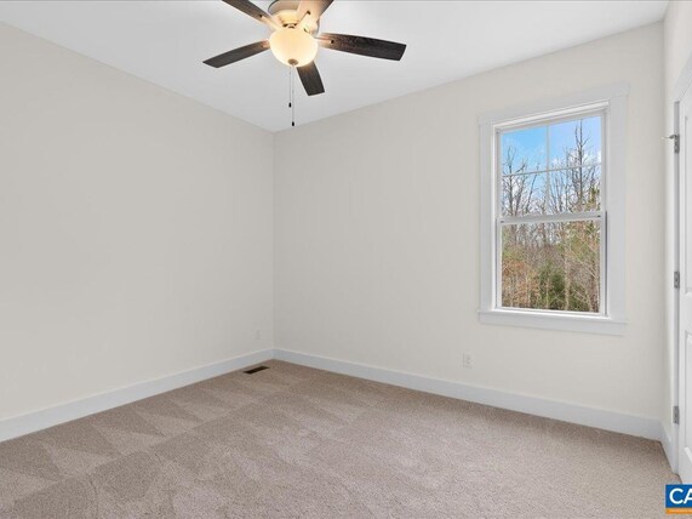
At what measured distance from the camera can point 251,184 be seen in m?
4.50

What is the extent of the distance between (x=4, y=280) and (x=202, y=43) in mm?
2211

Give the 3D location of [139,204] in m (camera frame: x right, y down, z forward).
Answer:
(-1.88, -0.51, 3.42)

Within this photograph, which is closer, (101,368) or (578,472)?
(578,472)

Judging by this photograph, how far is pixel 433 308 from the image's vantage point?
3520mm

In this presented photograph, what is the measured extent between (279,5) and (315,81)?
1.65ft

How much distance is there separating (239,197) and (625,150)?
12.0 feet

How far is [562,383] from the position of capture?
2884 mm

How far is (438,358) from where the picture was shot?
3.49 metres

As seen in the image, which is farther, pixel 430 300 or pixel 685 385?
pixel 430 300

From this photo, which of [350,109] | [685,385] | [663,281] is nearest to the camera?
[685,385]

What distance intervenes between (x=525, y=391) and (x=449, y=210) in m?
1.66

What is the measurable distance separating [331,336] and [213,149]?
7.99 feet

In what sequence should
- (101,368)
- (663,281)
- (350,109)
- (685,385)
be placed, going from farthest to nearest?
(350,109), (101,368), (663,281), (685,385)

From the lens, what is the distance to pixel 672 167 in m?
2.23

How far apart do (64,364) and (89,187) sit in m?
1.42

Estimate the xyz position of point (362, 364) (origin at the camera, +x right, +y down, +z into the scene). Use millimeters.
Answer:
(183, 1119, 3973)

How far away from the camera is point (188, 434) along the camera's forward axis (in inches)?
107

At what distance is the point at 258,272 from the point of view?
4599 millimetres

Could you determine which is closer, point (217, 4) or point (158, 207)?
point (217, 4)

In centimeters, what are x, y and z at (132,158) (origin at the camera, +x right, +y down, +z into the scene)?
(-192, -91, 337)

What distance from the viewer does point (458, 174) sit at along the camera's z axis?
336 cm

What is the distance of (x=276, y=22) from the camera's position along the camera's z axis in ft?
6.79
